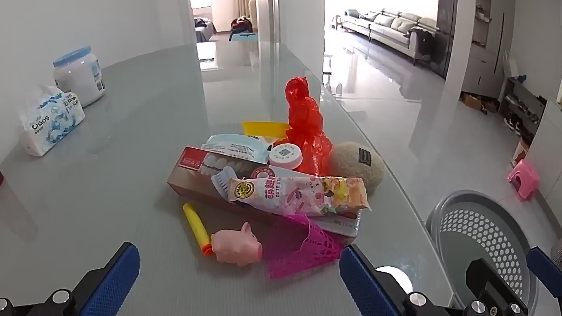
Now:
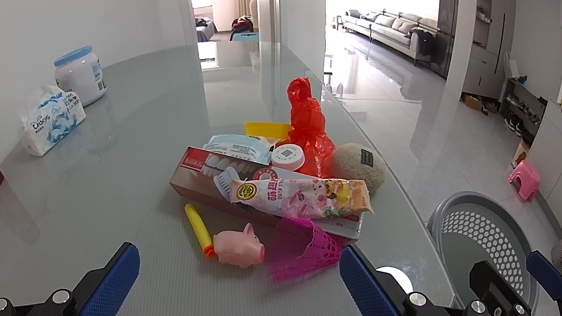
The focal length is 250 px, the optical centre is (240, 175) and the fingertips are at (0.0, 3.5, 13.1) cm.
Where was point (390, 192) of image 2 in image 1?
[389, 190]
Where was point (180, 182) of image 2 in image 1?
[178, 182]
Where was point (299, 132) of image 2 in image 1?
[297, 132]
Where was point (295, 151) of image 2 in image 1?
[292, 150]
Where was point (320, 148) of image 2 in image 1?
[318, 147]
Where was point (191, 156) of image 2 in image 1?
[188, 155]
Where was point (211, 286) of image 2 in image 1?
[210, 285]
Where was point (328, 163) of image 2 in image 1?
[326, 162]
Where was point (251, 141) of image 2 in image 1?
[249, 140]
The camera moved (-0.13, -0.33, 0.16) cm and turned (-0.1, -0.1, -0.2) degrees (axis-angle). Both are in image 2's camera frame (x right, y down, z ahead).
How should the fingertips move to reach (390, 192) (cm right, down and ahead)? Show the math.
In image 1: (389, 190)
Lens distortion: too large to triangulate
Depth by eye ≈ 28.4 cm
Right of the camera ≈ 19.6 cm
Down from the camera ≈ 2.2 cm
Offset = (right, down, depth) − fingertips = (19.6, 2.2, 28.4) − (0.0, 3.5, 13.1) = (19.6, -1.3, 15.3) cm
Between the fingers? no
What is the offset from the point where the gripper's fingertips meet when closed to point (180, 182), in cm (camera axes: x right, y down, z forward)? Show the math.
In image 1: (178, 182)
Lens distortion: small
Without the rotation = (178, 182) rotated by (0.1, 0.1, 0.2) degrees = (178, 181)
Parallax in x = 178 − 180 = -2 px, too small to triangulate
Depth by eye ≈ 26.9 cm
Right of the camera ≈ -6.6 cm
Down from the camera ≈ 0.8 cm
Offset = (right, down, depth) − fingertips = (-6.6, 0.8, 26.9) − (0.0, 3.5, 13.1) = (-6.6, -2.7, 13.8) cm
Between the fingers? no
